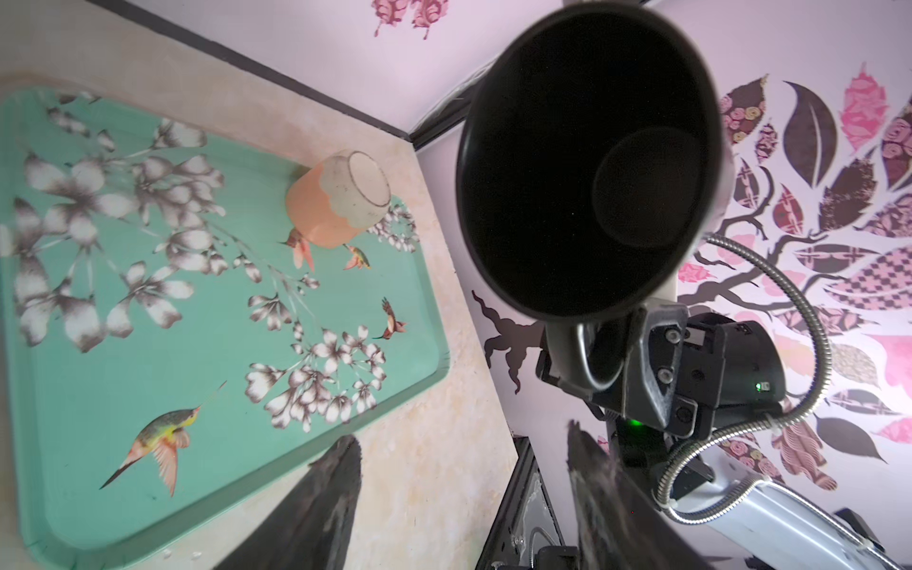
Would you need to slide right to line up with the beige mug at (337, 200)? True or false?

false

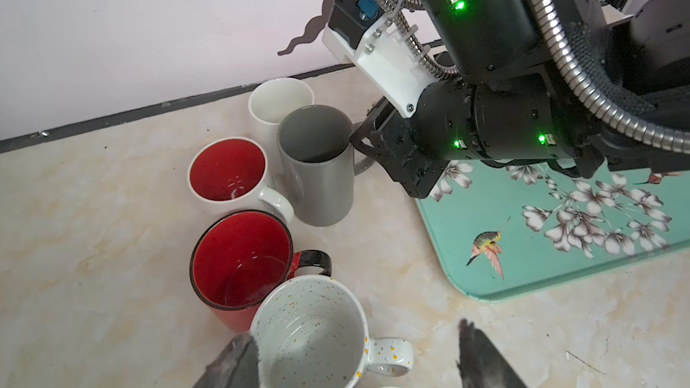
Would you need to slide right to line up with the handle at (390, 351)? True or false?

true

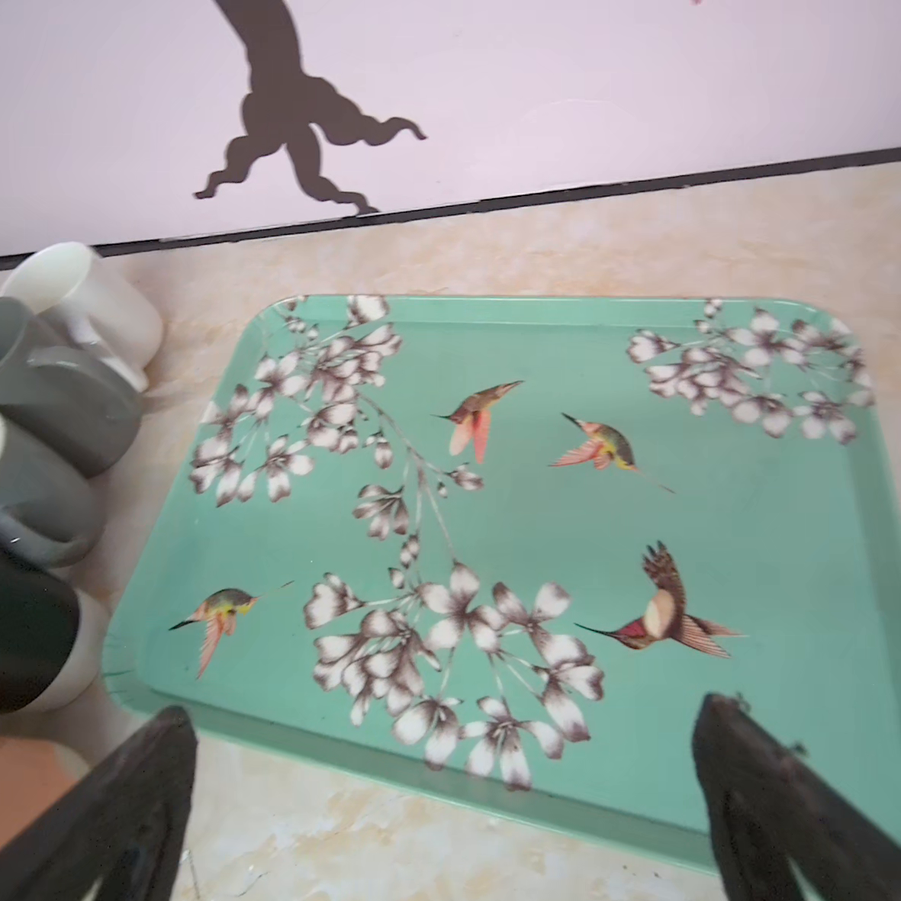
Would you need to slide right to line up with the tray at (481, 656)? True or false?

true

